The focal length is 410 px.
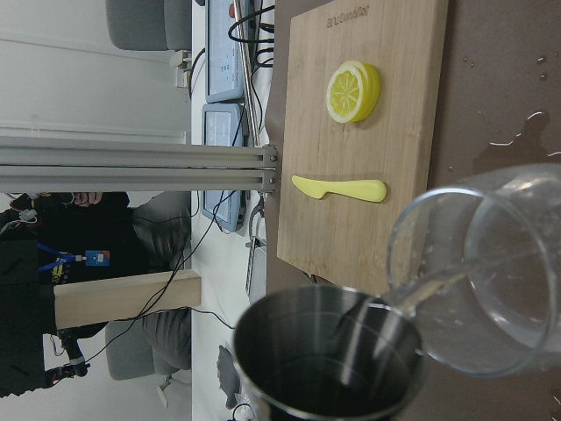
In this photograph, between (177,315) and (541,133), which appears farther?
(177,315)

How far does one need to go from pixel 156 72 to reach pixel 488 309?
2.458m

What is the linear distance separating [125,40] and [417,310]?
1.941 m

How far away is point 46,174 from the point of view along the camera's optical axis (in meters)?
0.468

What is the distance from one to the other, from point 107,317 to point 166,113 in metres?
1.556

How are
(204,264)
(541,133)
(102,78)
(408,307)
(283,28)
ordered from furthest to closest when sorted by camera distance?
(102,78) > (204,264) > (283,28) > (541,133) > (408,307)

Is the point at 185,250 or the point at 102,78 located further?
the point at 102,78

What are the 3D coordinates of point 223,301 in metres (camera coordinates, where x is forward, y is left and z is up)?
(1.099, 0.156, -0.238)

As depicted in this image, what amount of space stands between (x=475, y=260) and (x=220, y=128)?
85.2cm

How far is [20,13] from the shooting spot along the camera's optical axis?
6.465 ft

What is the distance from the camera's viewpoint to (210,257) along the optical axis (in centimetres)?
116.0

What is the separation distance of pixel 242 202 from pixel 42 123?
1677 mm

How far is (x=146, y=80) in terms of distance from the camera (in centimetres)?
232.0

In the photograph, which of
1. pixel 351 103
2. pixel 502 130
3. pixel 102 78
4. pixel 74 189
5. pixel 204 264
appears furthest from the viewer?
pixel 102 78

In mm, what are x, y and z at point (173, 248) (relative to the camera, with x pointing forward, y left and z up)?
(1436, 377, -126)

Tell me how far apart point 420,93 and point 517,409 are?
0.275 meters

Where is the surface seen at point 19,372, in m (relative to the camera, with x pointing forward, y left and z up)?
(1.028, 0.662, -0.404)

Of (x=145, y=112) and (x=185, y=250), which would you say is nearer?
(x=185, y=250)

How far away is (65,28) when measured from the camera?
81.85 inches

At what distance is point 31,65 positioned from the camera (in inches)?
79.80

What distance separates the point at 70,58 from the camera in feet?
6.929

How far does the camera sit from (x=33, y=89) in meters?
2.048

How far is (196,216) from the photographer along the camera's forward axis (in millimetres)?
1241
